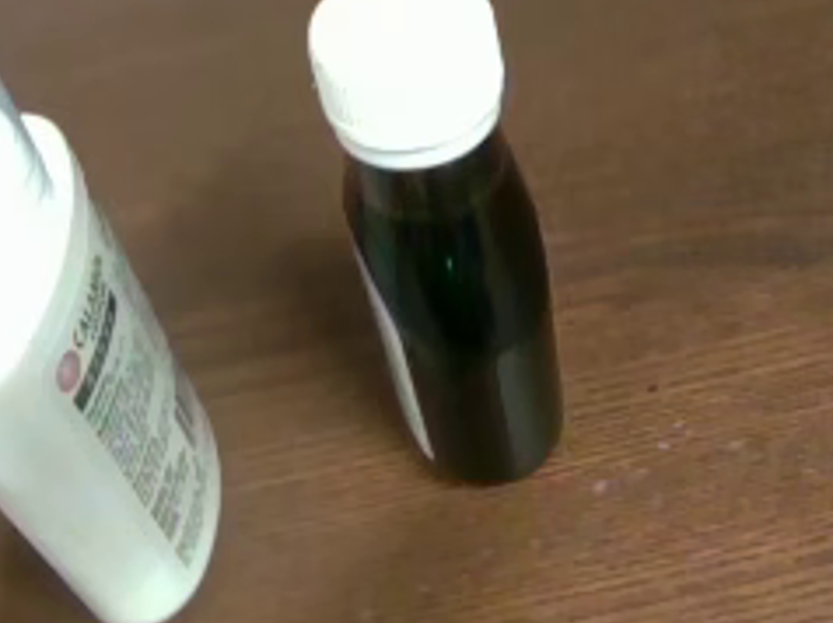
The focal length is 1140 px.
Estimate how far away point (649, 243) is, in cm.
28.8
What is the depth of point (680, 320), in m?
0.271
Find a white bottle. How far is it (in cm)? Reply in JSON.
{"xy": [22, 341], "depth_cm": 16.8}
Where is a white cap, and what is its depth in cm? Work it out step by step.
Pixel: (404, 40)
Endpoints: (315, 84), (497, 47)
Span in the image = √((497 − 315)² + (84 − 47)²) = 186 px
Real span ≈ 2.9 cm
Distance from the camera = focal length × real span / span in the image = 1140 × 2.9 / 186 = 17.8 cm
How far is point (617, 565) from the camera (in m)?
0.232
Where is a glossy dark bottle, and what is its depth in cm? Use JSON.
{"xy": [442, 218], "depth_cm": 19.1}
